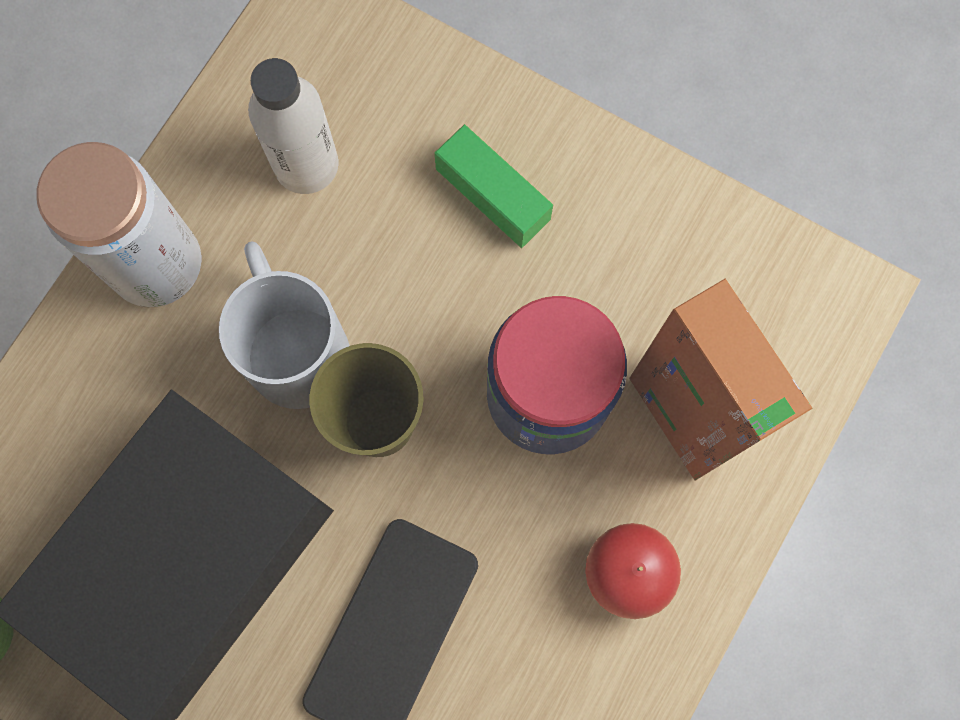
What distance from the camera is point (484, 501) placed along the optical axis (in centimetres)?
81.2

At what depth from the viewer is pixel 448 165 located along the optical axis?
0.830 m

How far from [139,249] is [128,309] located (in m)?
0.123

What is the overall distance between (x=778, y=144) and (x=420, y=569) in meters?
1.270

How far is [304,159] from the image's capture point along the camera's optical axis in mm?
800

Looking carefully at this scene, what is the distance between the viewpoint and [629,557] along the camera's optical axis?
2.451ft

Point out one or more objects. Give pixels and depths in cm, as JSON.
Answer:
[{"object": "jar", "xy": [554, 374], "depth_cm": 71.1}, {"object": "phone", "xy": [392, 627], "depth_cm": 78.5}]

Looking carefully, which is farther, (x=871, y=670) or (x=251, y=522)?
(x=871, y=670)

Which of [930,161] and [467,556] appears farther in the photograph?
[930,161]

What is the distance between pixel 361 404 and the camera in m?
0.823

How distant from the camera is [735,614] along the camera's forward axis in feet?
2.610

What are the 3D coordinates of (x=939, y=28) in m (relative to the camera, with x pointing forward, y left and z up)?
(1.888, -0.754, 0.544)

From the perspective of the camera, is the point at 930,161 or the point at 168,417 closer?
the point at 168,417

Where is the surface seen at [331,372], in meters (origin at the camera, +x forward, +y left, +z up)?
(0.752, 0.097, -0.008)

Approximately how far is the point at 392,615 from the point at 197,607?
0.454ft

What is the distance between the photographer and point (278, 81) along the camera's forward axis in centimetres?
73.1

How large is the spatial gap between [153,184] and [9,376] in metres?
0.208

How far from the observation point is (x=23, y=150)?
184.1 centimetres
